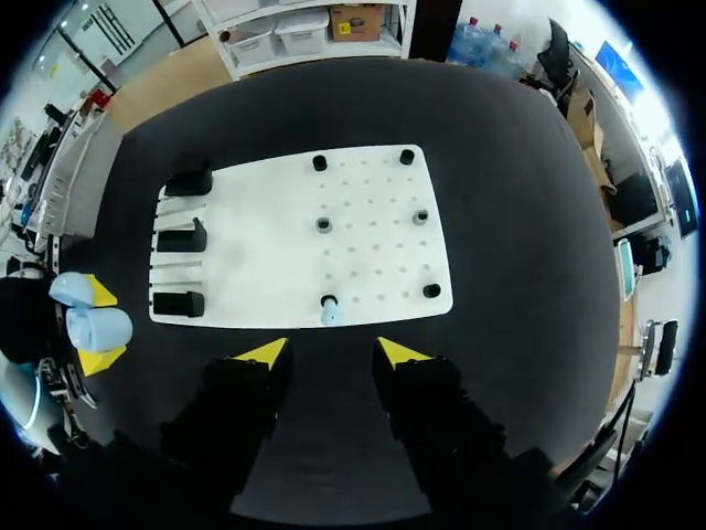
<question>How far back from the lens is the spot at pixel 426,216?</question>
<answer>About 0.178 meters from the camera.</answer>
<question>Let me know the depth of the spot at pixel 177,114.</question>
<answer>That's 0.251 meters.</answer>
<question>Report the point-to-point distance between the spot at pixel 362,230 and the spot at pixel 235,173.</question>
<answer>roughly 0.138 meters</answer>
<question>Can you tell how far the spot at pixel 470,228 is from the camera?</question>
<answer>Its depth is about 0.189 meters.</answer>
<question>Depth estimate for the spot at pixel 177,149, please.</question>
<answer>Depth: 0.234 meters.</answer>
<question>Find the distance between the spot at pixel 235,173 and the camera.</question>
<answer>About 0.207 meters from the camera.</answer>
